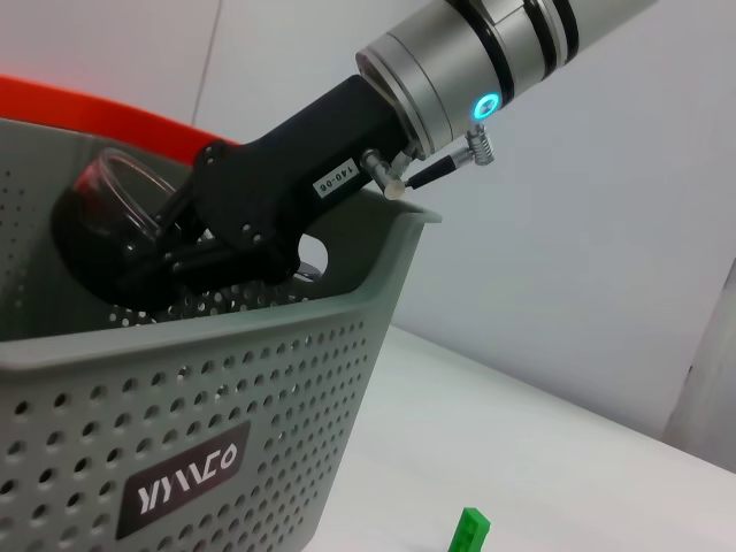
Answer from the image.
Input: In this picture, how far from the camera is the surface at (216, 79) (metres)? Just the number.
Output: 0.818
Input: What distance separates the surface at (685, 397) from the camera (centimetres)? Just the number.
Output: 76.0
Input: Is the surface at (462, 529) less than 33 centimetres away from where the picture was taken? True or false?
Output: False.
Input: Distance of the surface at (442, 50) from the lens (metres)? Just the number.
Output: 0.307
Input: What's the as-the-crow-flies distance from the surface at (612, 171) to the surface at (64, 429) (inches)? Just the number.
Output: 27.8
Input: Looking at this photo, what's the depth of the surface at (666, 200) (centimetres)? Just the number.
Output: 75.0
